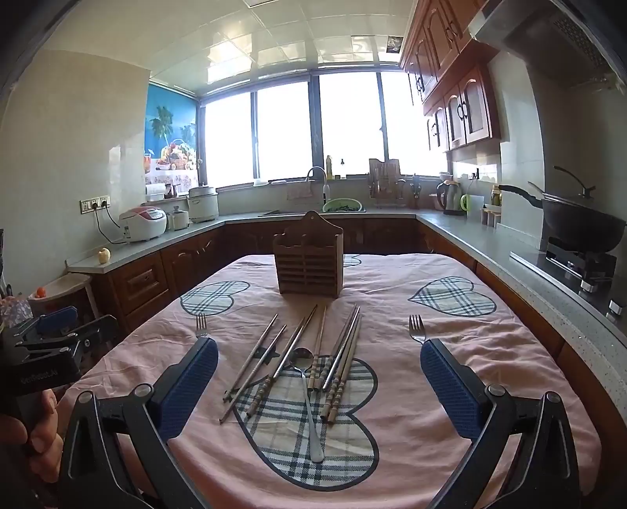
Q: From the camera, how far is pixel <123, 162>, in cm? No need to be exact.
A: about 114 cm
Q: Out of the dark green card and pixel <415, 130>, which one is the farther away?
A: not in this picture
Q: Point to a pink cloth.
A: <410, 405>
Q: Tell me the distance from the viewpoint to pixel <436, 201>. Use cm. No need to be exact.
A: about 163 cm
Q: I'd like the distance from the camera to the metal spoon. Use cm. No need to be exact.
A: about 21 cm
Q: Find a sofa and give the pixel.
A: not in view
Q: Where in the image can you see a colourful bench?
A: no colourful bench in view
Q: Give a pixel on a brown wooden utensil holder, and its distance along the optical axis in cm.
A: <309, 262>, 49 cm
